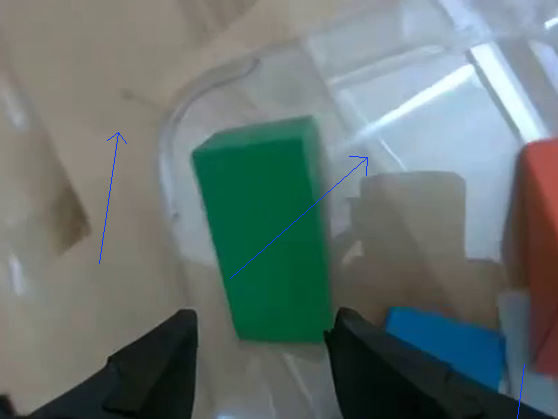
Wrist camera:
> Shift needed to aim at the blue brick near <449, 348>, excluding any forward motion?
1.8 in right, 0.3 in down.
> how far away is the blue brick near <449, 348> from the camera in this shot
Roughly 4.4 in.
